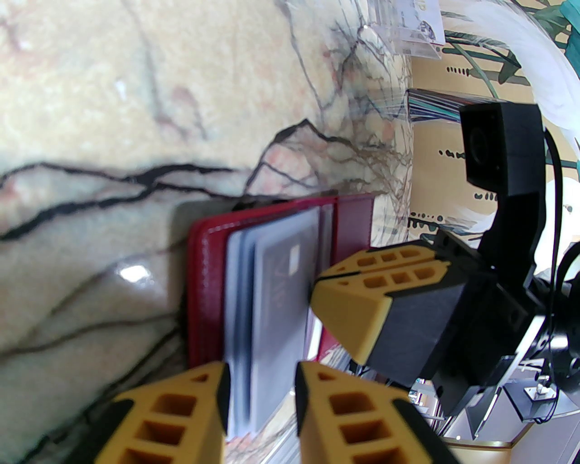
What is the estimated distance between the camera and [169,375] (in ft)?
0.266

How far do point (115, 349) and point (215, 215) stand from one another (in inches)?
1.91

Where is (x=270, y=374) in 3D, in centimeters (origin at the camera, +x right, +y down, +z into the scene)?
(0.3, 6.1, 11.1)

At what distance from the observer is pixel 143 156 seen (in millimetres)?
65

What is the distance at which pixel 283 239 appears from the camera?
0.345 feet

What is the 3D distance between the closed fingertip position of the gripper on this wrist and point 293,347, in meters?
0.042

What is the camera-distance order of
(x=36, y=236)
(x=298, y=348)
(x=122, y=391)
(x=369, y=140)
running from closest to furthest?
1. (x=36, y=236)
2. (x=122, y=391)
3. (x=298, y=348)
4. (x=369, y=140)

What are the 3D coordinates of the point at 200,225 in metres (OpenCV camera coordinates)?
(-0.016, 0.001, 0.077)

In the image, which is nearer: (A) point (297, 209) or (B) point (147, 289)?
(B) point (147, 289)

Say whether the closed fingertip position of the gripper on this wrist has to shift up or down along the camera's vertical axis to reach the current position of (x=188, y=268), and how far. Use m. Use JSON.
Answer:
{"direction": "up", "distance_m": 0.034}

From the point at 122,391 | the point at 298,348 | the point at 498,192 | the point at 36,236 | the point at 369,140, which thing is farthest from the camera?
the point at 369,140

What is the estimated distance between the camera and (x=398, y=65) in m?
0.341

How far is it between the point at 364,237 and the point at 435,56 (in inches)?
9.41

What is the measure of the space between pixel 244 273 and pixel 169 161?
4.0 cm

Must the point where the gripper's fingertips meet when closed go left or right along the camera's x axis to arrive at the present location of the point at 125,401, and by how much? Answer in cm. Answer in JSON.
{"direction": "left", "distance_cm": 2.9}

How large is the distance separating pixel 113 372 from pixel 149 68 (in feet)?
0.250

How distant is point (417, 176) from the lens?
592 mm

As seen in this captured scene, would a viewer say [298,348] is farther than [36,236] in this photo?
Yes

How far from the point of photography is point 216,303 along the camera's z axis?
0.278ft

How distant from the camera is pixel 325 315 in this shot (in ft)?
0.421

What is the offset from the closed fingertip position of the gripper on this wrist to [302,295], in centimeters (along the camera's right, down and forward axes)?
(2.2, -1.5, 3.6)

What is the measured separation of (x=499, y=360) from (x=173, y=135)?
0.144m

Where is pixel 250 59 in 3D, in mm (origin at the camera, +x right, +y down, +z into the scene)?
(-4, -55, 91)

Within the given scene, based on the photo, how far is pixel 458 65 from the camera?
0.470 metres

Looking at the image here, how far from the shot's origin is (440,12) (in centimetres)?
21.2

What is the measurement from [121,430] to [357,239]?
0.175m

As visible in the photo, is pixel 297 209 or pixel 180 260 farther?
pixel 297 209
